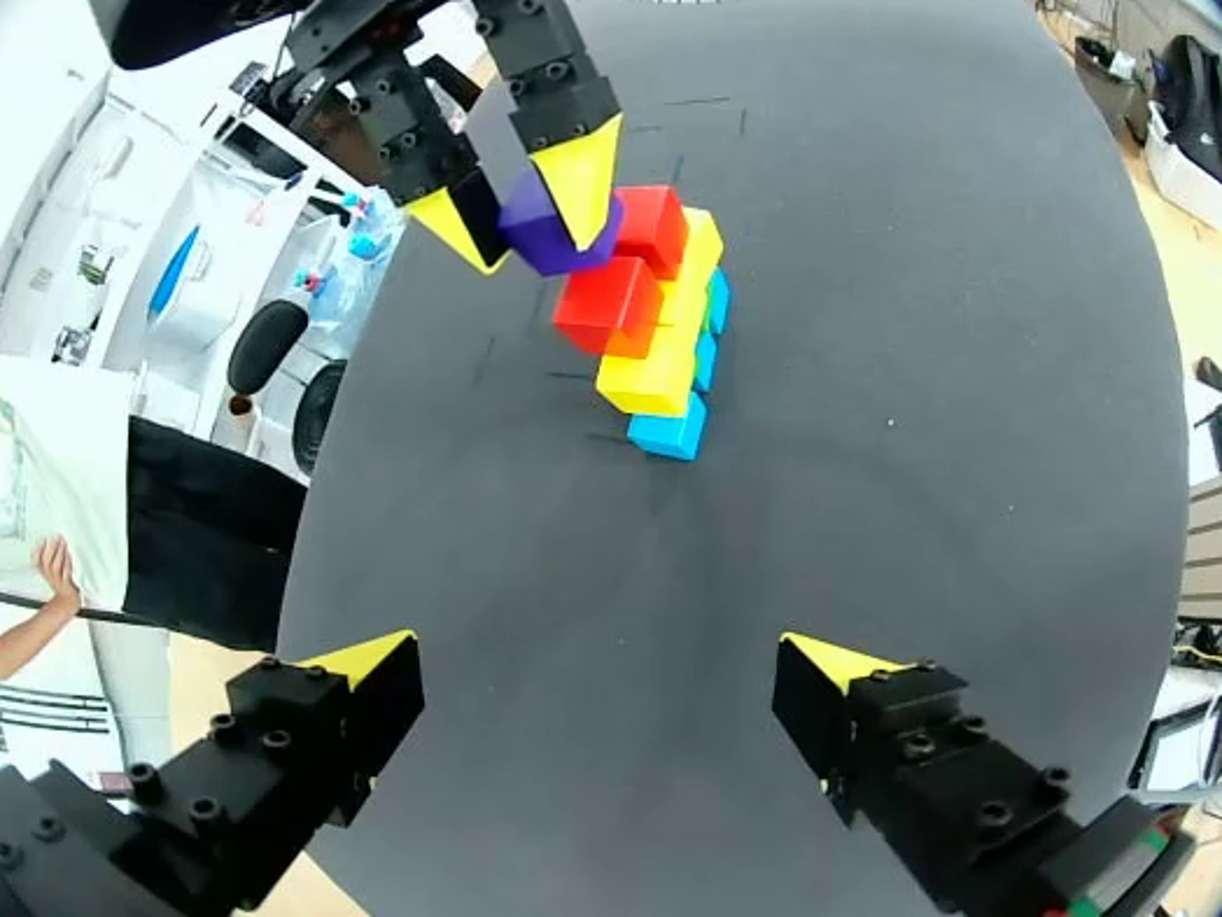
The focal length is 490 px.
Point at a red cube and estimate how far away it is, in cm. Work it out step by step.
Pixel: (609, 304)
Opposite edges: (564, 288), (657, 319)
Size in pixels = √((657 - 564)² + (319 - 288)²) = 98 px
Actual size ≈ 3.7 cm
Distance = focal length · actual size / size in pixels = 490 · 3.7 / 98 = 18.5 cm
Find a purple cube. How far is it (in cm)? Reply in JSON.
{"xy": [532, 227], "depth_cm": 14.7}
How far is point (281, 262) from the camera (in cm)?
135.6
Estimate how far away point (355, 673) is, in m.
0.075
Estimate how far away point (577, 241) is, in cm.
13.7
